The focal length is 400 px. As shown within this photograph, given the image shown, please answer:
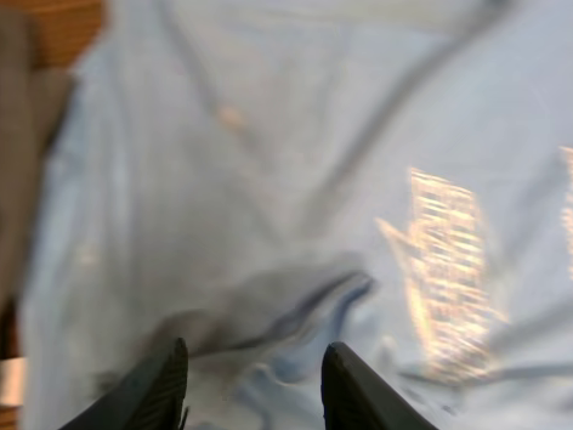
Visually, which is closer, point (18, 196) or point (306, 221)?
point (18, 196)

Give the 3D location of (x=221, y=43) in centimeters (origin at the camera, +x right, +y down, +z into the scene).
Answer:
(-3.6, -9.4, 21.3)

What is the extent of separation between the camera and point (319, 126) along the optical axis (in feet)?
0.715

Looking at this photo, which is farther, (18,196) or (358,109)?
(358,109)

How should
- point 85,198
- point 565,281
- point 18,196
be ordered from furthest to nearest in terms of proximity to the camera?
point 565,281, point 85,198, point 18,196

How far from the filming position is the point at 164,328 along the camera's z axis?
0.210 meters

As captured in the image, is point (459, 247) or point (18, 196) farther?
point (459, 247)

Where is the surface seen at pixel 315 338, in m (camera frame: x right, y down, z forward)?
(0.015, 0.068, 0.218)

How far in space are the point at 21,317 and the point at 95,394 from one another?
2.26 inches

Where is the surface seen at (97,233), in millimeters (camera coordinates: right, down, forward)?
(-103, 10, 207)

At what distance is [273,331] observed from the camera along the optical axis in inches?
8.49

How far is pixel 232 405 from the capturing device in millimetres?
214

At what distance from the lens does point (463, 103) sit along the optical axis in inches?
8.89

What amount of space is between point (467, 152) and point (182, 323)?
183mm

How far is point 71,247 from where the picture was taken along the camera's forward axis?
0.669 feet

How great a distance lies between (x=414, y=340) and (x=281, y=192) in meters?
0.111

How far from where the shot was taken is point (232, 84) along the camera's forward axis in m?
0.214

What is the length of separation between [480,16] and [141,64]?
0.621 ft

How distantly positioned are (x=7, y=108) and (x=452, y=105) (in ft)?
0.751

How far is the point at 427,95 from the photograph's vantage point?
0.735ft

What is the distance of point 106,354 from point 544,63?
29.1 centimetres

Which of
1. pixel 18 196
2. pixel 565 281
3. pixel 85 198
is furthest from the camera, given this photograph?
pixel 565 281

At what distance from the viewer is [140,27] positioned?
209 millimetres
